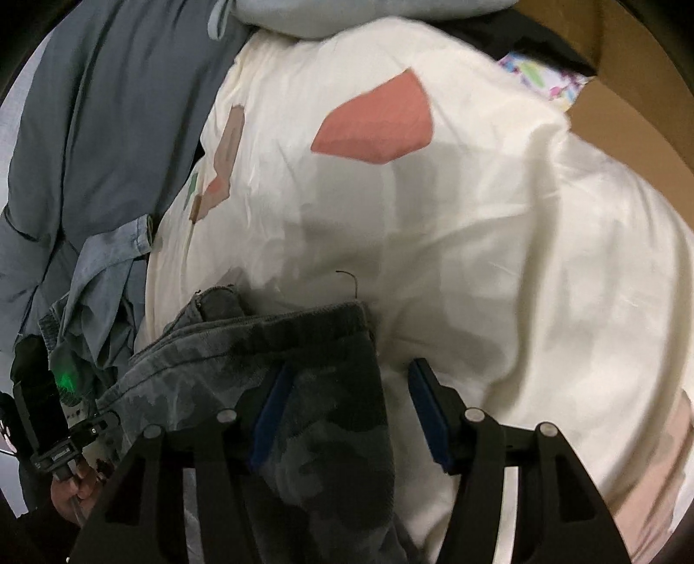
Q1. the surface at <440, 118> vs the surface at <303, 136>, which is further away
Use a full sentence.
A1. Between the surface at <440, 118> and the surface at <303, 136>, the one lying at greater depth is the surface at <303, 136>.

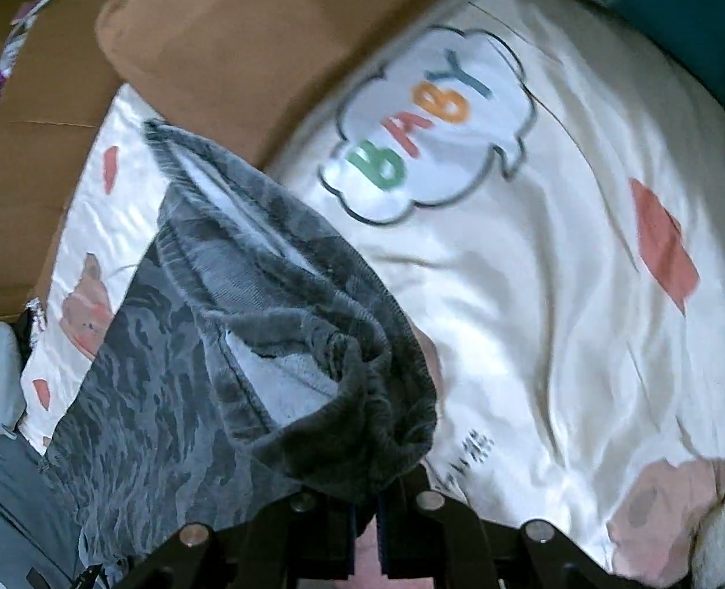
Q2. the surface at <116, 167> vs the surface at <593, 197>, which is further away
Use a full sentence.
A2. Between the surface at <116, 167> and the surface at <593, 197>, the one lying at greater depth is the surface at <116, 167>.

